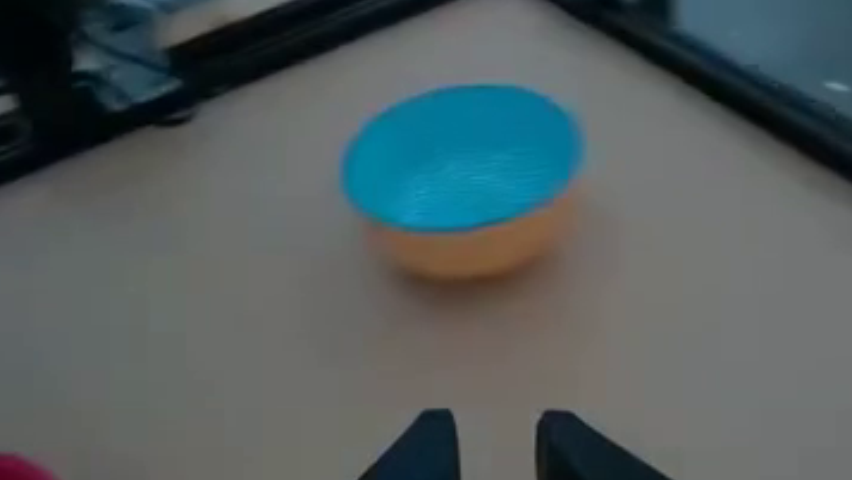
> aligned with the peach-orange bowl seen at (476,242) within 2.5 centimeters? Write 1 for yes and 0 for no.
0
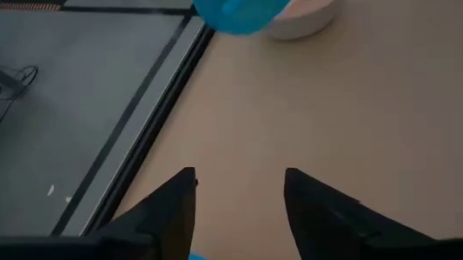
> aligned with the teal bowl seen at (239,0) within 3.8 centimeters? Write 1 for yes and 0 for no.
0
